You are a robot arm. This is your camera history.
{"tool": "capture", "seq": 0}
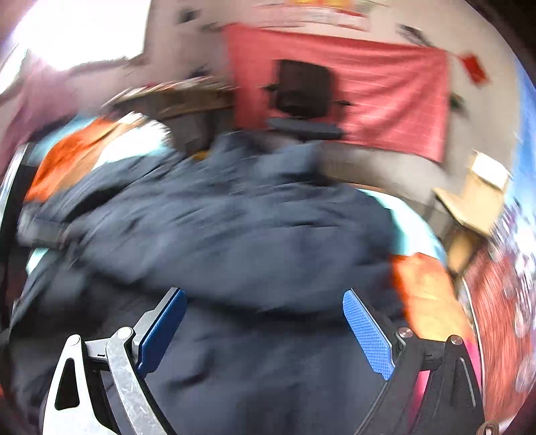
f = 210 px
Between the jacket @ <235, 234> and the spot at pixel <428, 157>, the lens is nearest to the jacket @ <235, 234>.
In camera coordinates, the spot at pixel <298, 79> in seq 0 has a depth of 1.171 meters.
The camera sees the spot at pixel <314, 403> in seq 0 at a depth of 0.105 meters.
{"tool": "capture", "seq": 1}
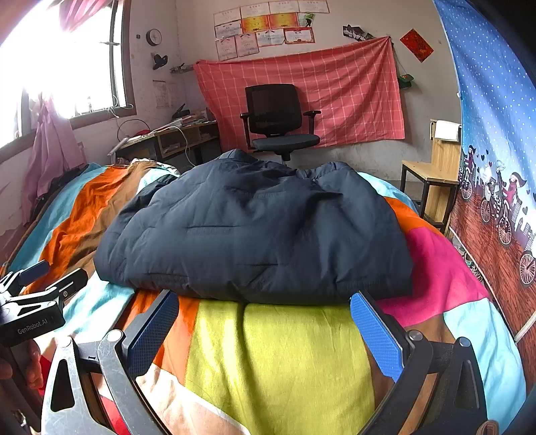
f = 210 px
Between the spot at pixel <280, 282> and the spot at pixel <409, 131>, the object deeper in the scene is the spot at pixel <409, 131>.
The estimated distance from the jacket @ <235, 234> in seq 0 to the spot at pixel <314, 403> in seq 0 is 0.174 meters.
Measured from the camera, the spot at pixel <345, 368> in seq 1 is 0.179 meters away.
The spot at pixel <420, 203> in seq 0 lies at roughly 1.513 meters from the camera.
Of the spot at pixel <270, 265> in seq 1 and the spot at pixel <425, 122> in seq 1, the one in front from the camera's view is the spot at pixel <270, 265> in seq 1.
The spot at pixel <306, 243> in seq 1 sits 0.229 meters from the camera.
